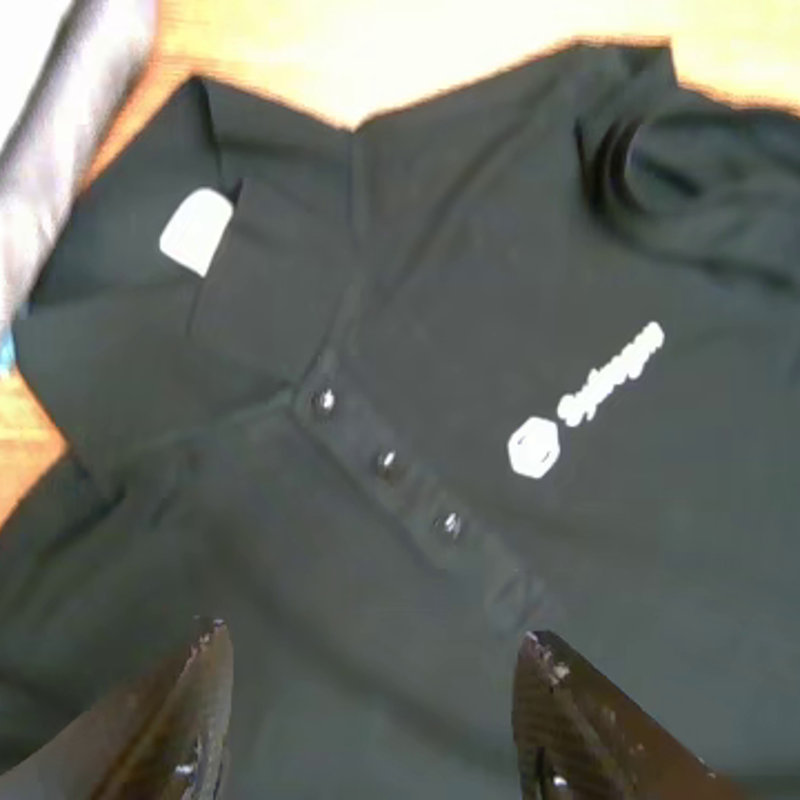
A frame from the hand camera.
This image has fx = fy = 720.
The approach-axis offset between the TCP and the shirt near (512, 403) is 8.4 inches.
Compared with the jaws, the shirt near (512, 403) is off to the right.
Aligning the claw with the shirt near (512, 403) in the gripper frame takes 2.3 inches right and 2.6 inches down.
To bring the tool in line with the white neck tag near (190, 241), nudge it left.
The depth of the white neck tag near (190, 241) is 11.9 inches.
